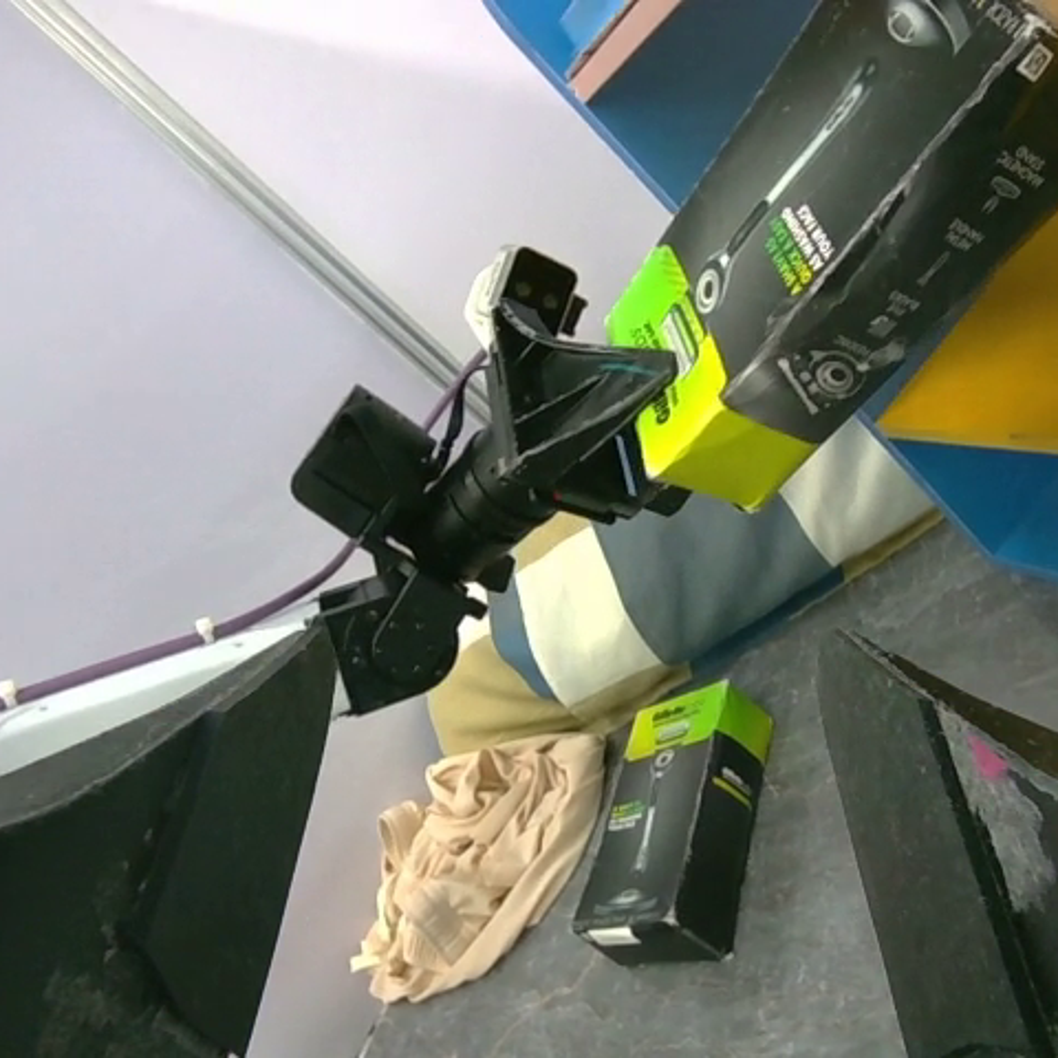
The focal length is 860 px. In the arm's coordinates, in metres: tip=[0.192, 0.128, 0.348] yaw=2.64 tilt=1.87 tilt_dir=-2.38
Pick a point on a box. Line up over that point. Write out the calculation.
Box: pixel (660, 902)
Spot straight below the gripper: right of the image
Gap right in the image ~ -0.215 m
Gap up in the image ~ 0.253 m
Image right, in the arm's axes = (cos(yaw), sin(yaw)) = (cos(2.64), sin(2.64)) = (-0.877, 0.481)
Image up, in the arm's axes = (-sin(yaw), cos(yaw)) = (-0.481, -0.877)
Move = gap right * image right + gap up * image up = -0.215 * (-0.877, 0.481) + 0.253 * (-0.481, -0.877) = (0.067, -0.325) m
Goal = tip + move = (0.192, 0.128) + (0.067, -0.325) = (0.259, -0.197) m
Length of the move = sqrt(0.067**2 + (-0.325)**2) = 0.332 m
Lined up before the move (within 0.02 m)? 0.332 >= 0.02, so no
